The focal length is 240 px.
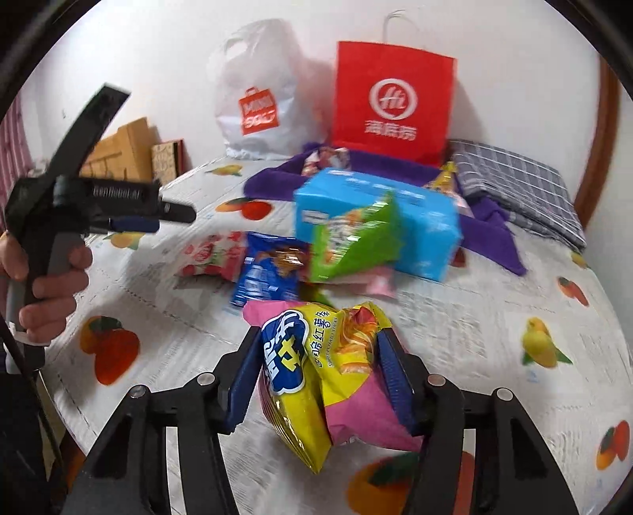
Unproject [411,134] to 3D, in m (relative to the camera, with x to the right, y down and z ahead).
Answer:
(0.173, -0.259, 0.394)

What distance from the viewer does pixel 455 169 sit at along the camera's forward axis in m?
0.39

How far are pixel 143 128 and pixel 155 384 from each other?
0.94 metres

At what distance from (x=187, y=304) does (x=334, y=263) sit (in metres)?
0.12

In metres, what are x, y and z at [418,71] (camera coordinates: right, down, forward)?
(0.177, -0.362, 0.307)

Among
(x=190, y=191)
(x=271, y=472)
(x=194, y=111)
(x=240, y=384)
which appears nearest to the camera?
(x=240, y=384)

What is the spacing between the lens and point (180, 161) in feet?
2.31

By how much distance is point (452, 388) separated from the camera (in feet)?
0.21

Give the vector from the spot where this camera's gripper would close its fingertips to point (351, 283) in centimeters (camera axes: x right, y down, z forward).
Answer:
(2.4, -2.5, 7.4)

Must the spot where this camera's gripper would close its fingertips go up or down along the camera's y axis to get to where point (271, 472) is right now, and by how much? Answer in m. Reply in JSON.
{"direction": "down", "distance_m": 0.071}

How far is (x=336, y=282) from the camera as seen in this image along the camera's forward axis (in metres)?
0.19

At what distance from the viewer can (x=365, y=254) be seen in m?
0.17

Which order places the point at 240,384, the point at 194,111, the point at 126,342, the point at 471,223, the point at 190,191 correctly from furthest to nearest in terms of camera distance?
1. the point at 194,111
2. the point at 190,191
3. the point at 471,223
4. the point at 126,342
5. the point at 240,384

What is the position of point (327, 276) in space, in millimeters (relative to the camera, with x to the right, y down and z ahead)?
(4, 5, 174)

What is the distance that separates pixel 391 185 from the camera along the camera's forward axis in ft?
0.77

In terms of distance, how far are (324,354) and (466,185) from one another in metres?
0.39

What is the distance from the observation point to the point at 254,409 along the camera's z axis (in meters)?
0.12

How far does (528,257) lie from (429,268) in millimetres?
213

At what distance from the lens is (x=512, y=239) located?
231 mm

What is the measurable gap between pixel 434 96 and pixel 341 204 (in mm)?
345

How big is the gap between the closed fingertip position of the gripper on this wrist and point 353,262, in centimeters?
6.4

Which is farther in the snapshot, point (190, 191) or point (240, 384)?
point (190, 191)

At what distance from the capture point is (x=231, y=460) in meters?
0.10

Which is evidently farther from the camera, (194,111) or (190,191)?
(194,111)

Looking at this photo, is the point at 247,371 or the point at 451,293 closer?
the point at 247,371

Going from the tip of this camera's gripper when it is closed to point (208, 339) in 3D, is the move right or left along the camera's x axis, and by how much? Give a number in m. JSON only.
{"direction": "left", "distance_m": 0.082}

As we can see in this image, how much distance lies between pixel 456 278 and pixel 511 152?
1.533ft
